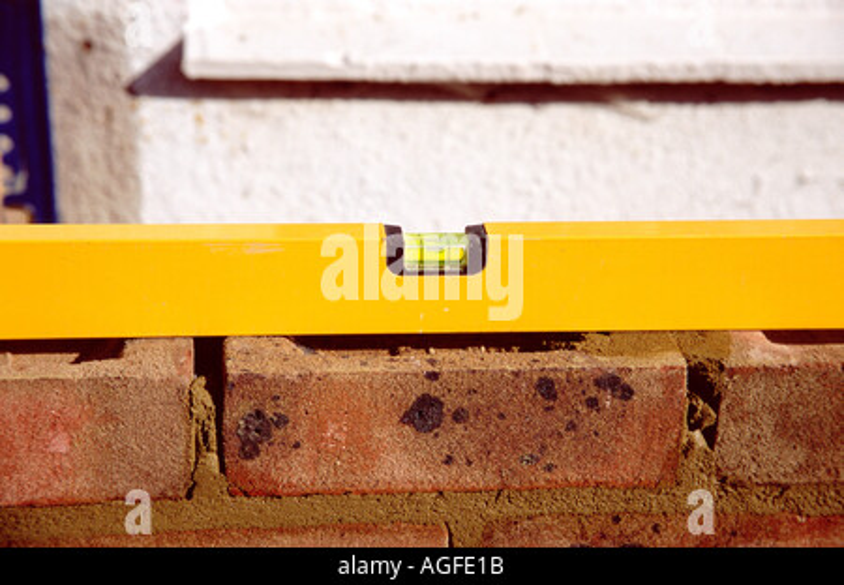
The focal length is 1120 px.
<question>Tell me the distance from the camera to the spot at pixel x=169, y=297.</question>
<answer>About 49.5 cm from the camera.</answer>
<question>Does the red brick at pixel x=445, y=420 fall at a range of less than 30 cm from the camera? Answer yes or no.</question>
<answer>no</answer>
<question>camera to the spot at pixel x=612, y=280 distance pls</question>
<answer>Close to 50.2 cm.</answer>
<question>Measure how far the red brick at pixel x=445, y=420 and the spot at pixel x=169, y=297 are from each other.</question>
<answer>Around 13.9 cm.</answer>
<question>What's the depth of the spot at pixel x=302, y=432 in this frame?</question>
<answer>The camera is 52.1 cm from the spot at pixel x=302, y=432.</answer>
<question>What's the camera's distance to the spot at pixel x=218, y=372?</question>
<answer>About 52.7 cm.</answer>
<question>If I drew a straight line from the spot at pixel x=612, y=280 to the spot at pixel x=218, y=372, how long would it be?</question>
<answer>Close to 18.8 cm.</answer>
